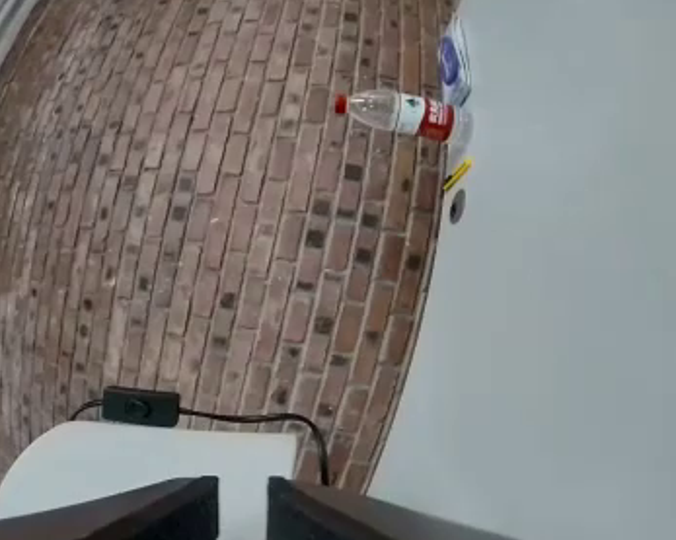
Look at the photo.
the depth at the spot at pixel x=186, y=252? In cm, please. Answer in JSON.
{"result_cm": 66.5}
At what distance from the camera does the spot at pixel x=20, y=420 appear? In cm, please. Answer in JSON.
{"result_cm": 51.3}
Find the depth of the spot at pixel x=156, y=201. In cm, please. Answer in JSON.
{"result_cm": 67.6}
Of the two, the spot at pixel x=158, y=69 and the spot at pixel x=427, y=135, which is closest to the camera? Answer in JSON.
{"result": "spot at pixel x=427, y=135"}
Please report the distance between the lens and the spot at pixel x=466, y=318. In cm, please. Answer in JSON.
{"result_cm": 41.1}
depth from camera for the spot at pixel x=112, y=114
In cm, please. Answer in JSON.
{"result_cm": 70.2}
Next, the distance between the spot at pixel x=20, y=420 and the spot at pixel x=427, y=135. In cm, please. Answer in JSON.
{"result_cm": 136.5}
